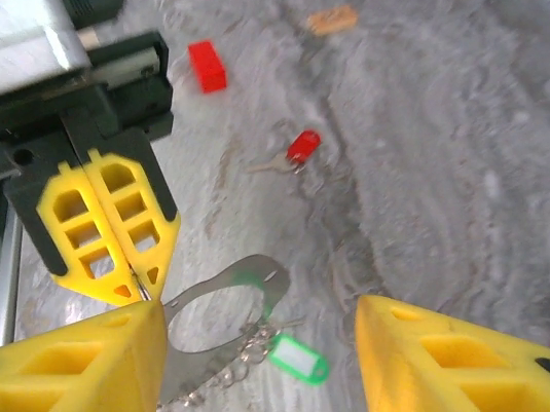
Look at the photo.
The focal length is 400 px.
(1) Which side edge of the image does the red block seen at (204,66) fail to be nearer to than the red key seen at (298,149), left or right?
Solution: Right.
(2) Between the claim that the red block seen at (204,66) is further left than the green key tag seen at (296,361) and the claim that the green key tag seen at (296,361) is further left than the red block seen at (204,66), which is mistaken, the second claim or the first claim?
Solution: The second claim.
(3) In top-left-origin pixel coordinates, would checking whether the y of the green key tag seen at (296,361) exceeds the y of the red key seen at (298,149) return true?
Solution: Yes.
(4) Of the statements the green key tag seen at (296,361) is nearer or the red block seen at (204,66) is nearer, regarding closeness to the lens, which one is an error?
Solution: The red block is nearer.
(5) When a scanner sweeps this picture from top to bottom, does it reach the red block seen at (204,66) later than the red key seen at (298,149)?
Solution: No.
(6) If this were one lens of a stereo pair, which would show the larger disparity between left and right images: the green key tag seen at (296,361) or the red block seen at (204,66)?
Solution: The green key tag.
